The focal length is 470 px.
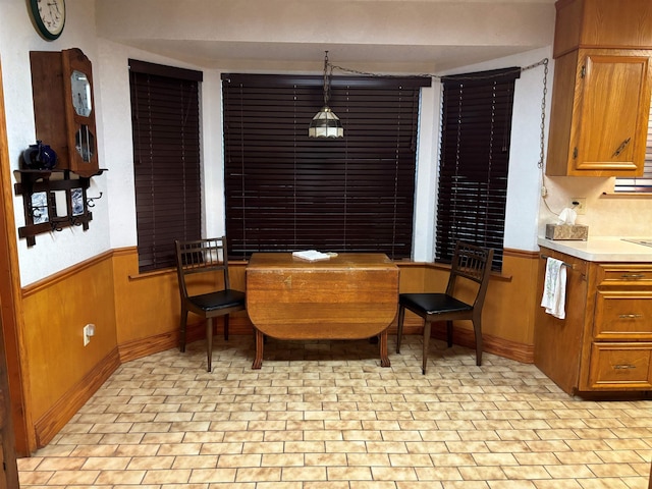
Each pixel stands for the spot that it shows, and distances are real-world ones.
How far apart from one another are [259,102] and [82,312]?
2.03m

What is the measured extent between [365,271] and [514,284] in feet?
3.72

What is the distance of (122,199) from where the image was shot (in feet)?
10.7

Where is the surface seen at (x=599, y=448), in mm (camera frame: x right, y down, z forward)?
(1392, 1040, 2398)

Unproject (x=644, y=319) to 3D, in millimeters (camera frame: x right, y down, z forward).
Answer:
(1879, 442, 2781)

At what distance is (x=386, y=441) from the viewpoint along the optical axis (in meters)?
2.43

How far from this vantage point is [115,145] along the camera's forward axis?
10.4 feet

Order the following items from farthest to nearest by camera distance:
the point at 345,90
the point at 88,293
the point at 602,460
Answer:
the point at 345,90, the point at 88,293, the point at 602,460

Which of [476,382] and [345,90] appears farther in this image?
[345,90]

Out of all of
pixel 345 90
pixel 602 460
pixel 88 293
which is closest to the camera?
pixel 602 460

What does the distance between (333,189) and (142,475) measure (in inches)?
97.5

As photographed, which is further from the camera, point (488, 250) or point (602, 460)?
point (488, 250)

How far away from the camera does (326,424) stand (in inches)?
102

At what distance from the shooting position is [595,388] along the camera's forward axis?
2.82 metres

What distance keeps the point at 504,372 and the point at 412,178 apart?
1658mm

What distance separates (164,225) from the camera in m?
3.56

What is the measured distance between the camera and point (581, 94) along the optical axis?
2891 millimetres

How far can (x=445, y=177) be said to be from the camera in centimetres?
382

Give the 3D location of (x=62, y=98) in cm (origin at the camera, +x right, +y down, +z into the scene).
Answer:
(-134, -74, 239)

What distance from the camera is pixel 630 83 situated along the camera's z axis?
2895 millimetres

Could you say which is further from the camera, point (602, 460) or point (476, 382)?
point (476, 382)

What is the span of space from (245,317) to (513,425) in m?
2.24

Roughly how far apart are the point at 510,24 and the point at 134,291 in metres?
3.16
